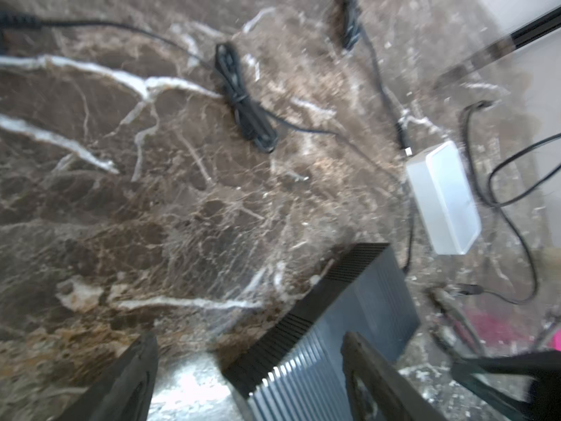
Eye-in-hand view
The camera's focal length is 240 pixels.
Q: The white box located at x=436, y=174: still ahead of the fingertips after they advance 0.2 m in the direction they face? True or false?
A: false
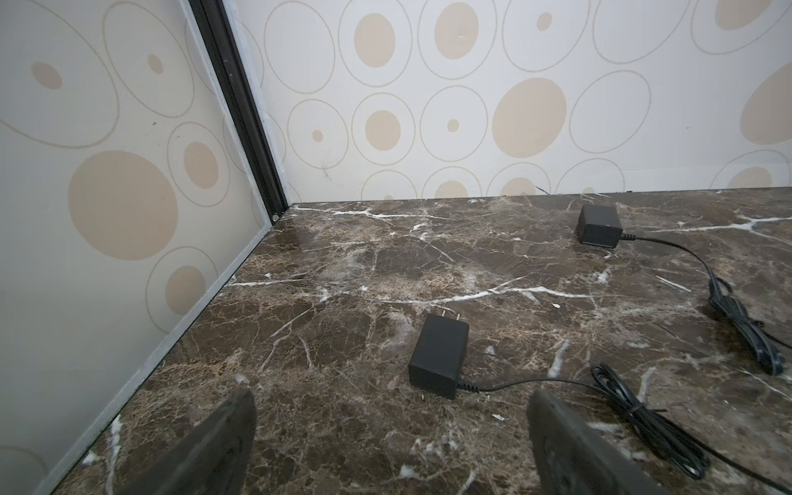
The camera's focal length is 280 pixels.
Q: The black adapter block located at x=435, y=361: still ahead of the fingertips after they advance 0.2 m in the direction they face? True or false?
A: false
